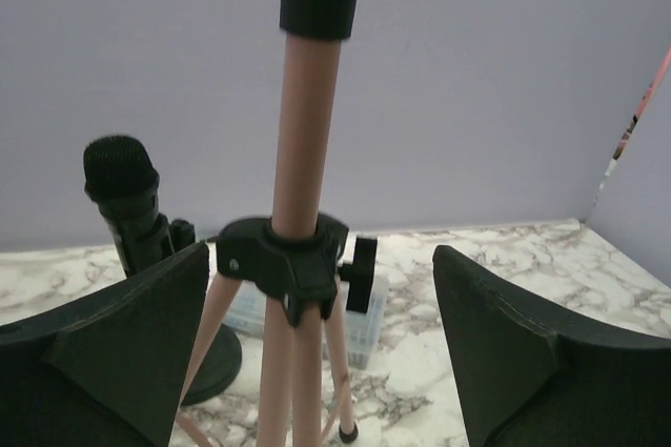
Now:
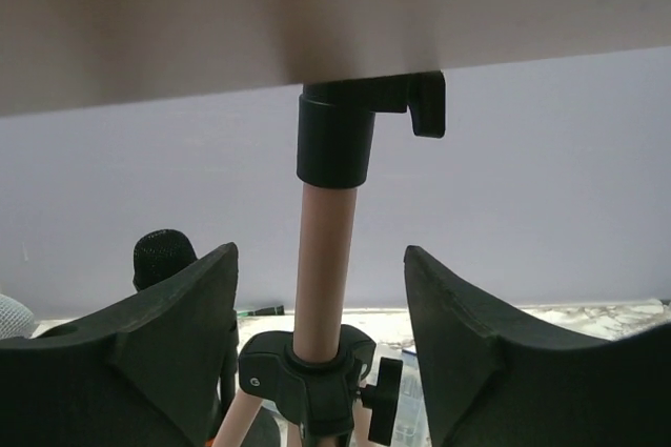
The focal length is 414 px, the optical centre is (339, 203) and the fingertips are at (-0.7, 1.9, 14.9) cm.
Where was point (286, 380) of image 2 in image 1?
[267, 259]
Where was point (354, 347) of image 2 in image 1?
[331, 228]
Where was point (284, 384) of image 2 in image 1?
[265, 263]
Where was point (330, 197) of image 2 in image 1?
[316, 52]
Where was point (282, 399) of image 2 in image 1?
[264, 277]
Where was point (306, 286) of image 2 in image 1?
[288, 159]
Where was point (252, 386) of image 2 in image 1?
[232, 270]
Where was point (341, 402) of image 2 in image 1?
[323, 272]
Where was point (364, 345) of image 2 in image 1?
[339, 228]
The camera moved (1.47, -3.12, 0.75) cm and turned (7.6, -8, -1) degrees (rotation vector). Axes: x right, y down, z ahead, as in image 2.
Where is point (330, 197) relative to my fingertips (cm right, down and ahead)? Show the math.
In image 1: (316, 52)
Lens distortion: small
With the camera's turn undone = (316, 52) rotated by (-7.6, 8, 1) degrees = (376, 112)
Shift in y = 112 − 197 = -85 px
Pixels from centre = 112 − 203 = -91 px
Depth = (focal length × move down − pixels from centre × move ahead) / shift = (414 × (-3.12) − (-91) × 0.75) / (-85) = (-1291.68 − (-68.25)) / (-85) = -1223.43 / (-85) = 14.4 cm
Right of the camera = (x − centre x) × depth / focal length = (330 − 339) × 14.4 / 414 = -0.3 cm
Down from the camera = (y − centre y) × depth / focal length = (197 − 203) × 14.4 / 414 = -0.2 cm
Offset = (right, down, depth) − fingertips = (-0.3, -0.2, 14.4) − (-0.7, 1.9, 14.9) = (0.4, -2.1, -0.5) cm
Between the fingers? maybe
